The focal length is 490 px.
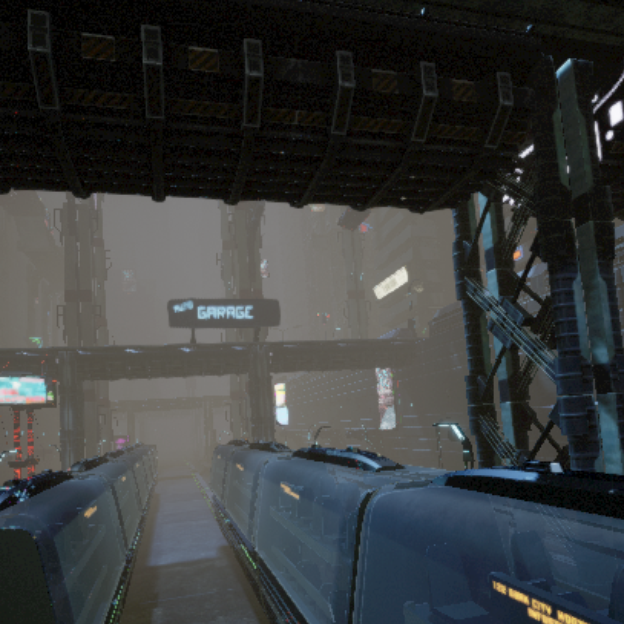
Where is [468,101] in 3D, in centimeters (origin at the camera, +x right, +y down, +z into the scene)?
(243, -321, 834)

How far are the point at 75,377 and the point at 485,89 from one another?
107 feet

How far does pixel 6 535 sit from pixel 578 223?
34.9 ft

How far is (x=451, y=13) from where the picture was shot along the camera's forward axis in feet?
27.9

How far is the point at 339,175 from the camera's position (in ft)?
29.9

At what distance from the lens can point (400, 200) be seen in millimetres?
10315

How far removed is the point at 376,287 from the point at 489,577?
71.3 m

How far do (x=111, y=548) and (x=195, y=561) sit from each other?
1283 cm

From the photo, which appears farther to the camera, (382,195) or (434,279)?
(434,279)

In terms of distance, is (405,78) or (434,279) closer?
(405,78)

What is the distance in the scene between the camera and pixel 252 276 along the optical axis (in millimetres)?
48129

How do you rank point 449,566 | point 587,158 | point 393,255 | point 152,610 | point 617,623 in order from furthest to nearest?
point 393,255 > point 152,610 > point 587,158 > point 449,566 > point 617,623

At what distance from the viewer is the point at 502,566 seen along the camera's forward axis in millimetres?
7134

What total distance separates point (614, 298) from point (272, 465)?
10.00m

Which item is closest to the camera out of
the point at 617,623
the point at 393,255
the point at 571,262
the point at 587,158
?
the point at 617,623

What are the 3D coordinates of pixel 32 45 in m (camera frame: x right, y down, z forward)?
(-3.42, -3.19, 6.42)

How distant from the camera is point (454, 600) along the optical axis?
17.9 ft

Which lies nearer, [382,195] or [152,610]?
[382,195]

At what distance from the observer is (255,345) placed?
37.5 m

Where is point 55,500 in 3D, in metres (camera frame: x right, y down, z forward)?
(-7.48, 5.52, 13.43)

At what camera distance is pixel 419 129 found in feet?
27.0

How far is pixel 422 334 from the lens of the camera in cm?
6562

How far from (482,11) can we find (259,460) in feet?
62.3
